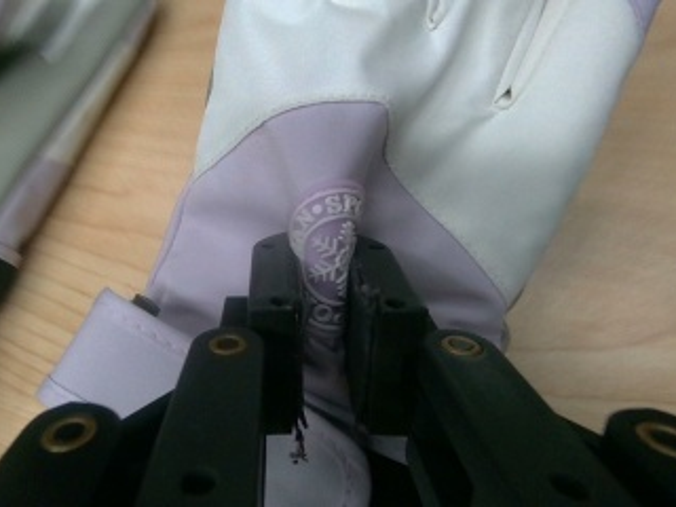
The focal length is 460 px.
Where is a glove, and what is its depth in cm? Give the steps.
Position in the image: (408, 115)
Edge pixels: (200, 132), (524, 281)
Size in the image = sqrt((524 - 200)^2 + (281 - 132)^2) = 357 px
True size: about 8.4 cm
Distance from the camera = focal length * true size / size in the image = 460 * 8.4 / 357 = 10.8 cm
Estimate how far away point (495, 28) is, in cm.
10.2
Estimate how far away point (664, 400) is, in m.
0.12
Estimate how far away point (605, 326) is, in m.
0.13
